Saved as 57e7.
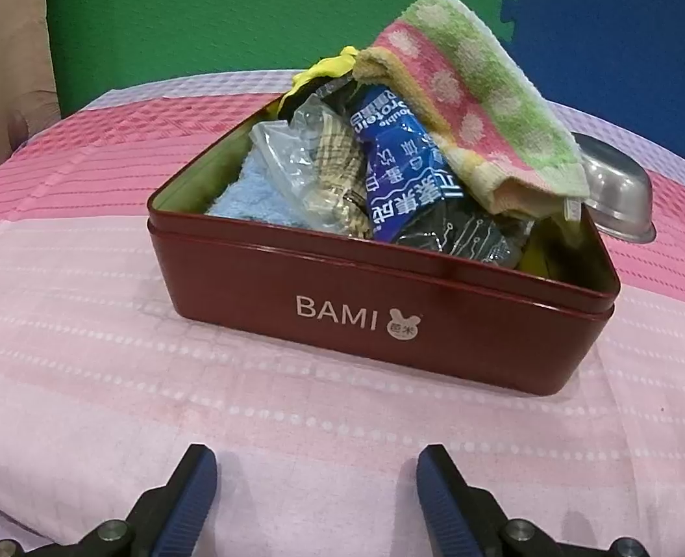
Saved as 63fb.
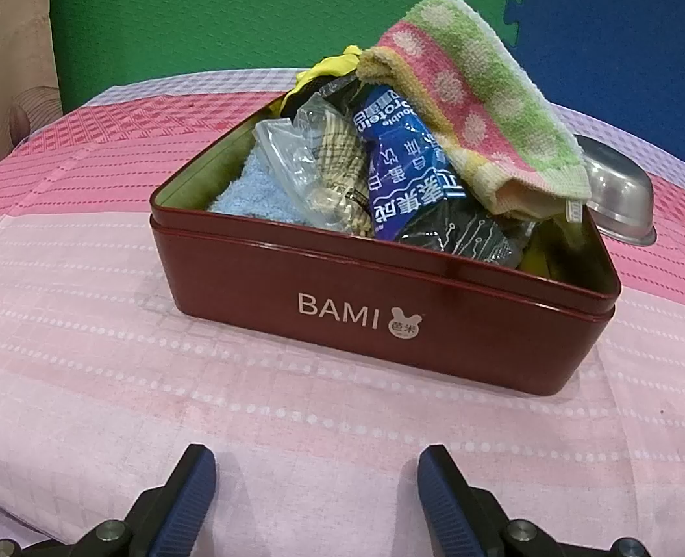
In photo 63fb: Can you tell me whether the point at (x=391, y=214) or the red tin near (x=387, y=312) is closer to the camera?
Closer: the red tin near (x=387, y=312)
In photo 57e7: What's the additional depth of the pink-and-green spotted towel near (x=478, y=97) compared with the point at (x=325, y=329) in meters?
Something like 0.023 m.
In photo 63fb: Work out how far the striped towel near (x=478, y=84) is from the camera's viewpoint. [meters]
0.163 m from the camera.
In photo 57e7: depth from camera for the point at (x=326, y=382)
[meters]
Roughly 0.140 m.
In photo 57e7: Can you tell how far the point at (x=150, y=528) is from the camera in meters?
Around 0.065 m.
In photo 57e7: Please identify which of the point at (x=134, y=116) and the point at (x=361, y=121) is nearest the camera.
The point at (x=361, y=121), I think.
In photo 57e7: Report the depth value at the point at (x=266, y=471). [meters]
It's roughly 0.113 m from the lens.
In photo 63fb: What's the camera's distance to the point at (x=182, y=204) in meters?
The point at (x=182, y=204) sits about 0.158 m away.
